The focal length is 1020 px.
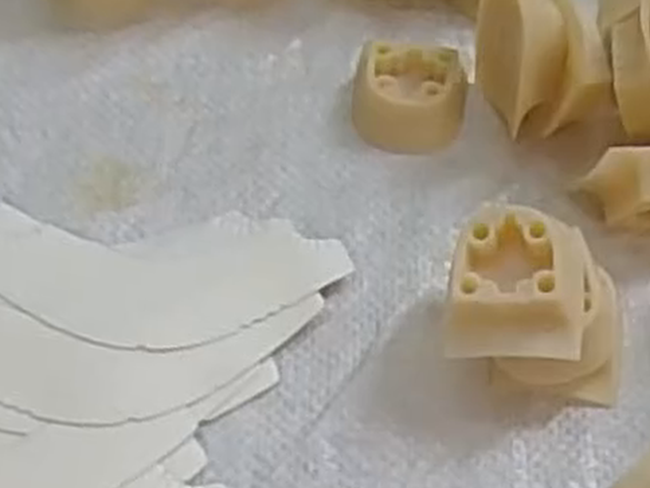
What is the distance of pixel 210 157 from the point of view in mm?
352

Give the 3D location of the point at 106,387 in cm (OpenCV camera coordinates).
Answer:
(-6.4, 4.2, 30.5)

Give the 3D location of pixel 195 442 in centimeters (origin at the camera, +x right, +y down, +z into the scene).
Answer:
(-3.8, 5.8, 29.9)

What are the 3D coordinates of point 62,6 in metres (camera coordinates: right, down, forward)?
(-0.094, -0.086, 0.388)

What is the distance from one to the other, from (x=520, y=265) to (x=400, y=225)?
0.194ft

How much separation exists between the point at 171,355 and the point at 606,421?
13.3cm

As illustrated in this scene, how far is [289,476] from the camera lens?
29.3cm

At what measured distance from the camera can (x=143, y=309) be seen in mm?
318

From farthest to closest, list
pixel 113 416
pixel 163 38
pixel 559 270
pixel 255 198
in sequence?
1. pixel 163 38
2. pixel 255 198
3. pixel 113 416
4. pixel 559 270

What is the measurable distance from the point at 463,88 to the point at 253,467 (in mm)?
155

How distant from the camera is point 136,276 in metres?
0.326

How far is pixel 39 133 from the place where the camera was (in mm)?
360

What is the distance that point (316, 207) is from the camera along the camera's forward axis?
0.340 m

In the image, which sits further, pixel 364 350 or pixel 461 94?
pixel 461 94

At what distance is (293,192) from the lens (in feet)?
1.127

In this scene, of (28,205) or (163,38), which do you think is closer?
(28,205)

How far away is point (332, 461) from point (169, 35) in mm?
173

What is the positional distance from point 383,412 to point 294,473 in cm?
3.2

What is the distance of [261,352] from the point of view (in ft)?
1.020

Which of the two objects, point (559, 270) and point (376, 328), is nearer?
point (559, 270)

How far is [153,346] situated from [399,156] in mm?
105

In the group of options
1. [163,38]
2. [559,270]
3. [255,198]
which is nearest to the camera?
[559,270]

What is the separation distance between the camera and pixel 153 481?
29.2 centimetres
